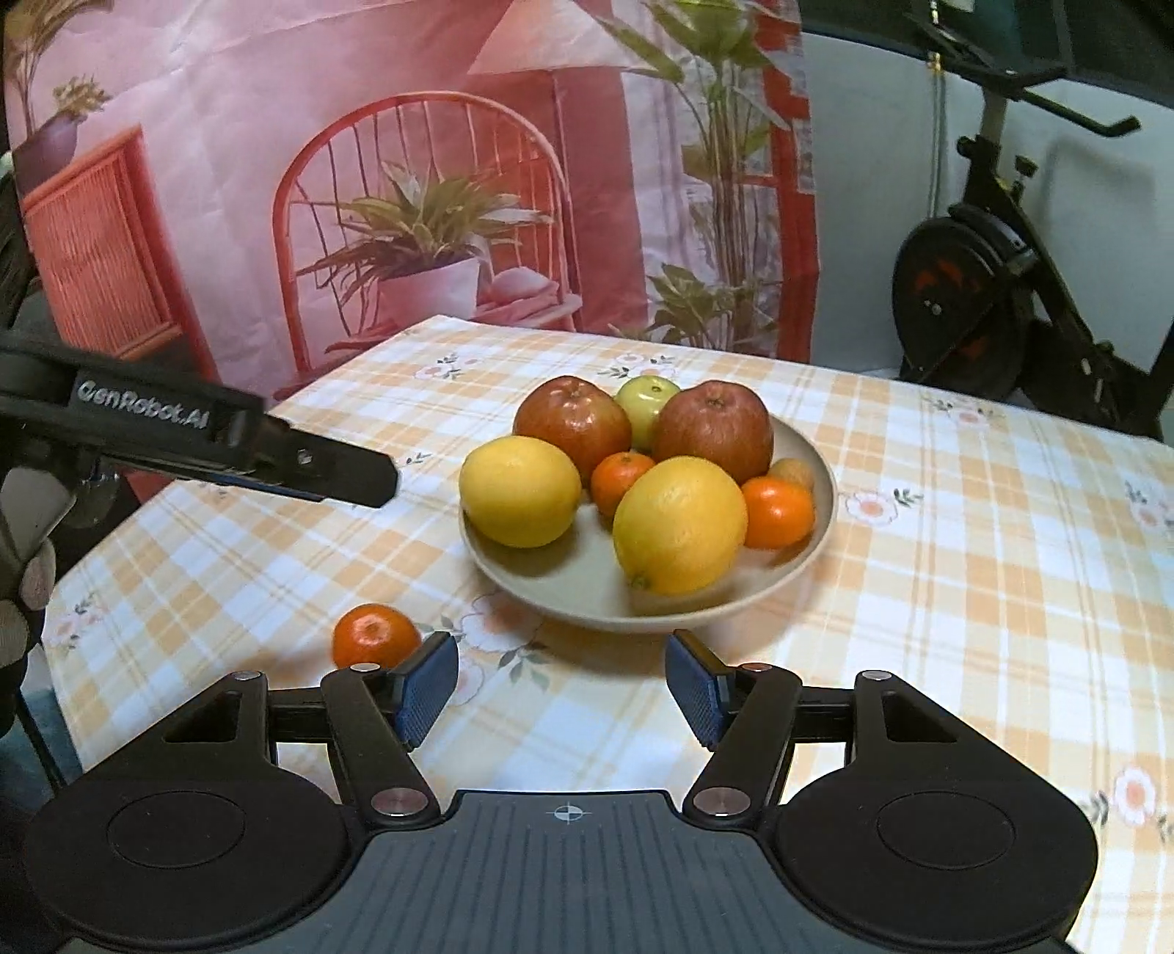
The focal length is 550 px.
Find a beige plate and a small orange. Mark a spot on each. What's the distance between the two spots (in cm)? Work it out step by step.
Beige plate: at (572, 581), depth ≈ 26.2 cm
Small orange: at (780, 508), depth ≈ 23.8 cm
Offset in the image plane ≈ 10.2 cm
Depth offset = 26.2 − 23.8 = 2.4 cm
Straight-line distance = √(offset in the image plane² + depth offset²) = √(10.2² + 2.4²) = 10.5 cm
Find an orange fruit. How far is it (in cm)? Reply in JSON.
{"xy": [368, 634], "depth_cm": 21.5}
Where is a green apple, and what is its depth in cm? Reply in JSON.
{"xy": [642, 395], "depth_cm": 31.6}
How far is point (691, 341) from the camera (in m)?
0.899
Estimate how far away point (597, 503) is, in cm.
28.2
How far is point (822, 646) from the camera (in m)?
0.212
